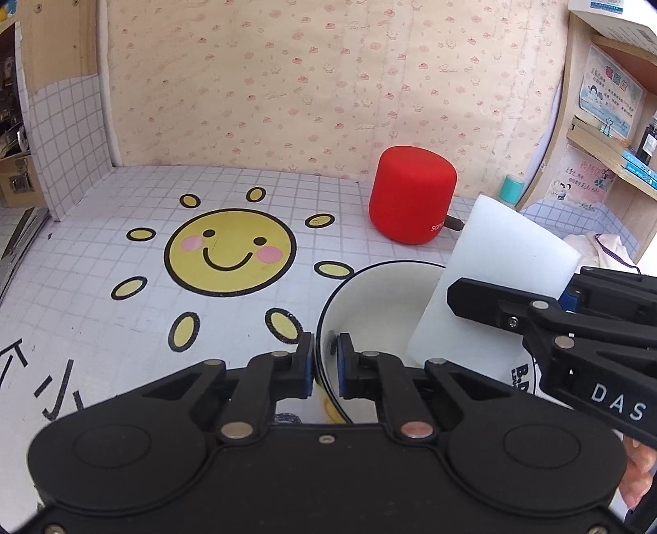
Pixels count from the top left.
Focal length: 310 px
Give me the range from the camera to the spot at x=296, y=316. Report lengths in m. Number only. 0.219
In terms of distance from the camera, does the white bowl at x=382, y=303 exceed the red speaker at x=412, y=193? No.
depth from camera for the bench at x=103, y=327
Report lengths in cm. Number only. 18.2
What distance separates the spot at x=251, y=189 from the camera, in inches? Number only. 13.4
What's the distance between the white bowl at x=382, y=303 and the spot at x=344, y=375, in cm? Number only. 7.6
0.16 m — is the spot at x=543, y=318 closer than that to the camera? Yes.
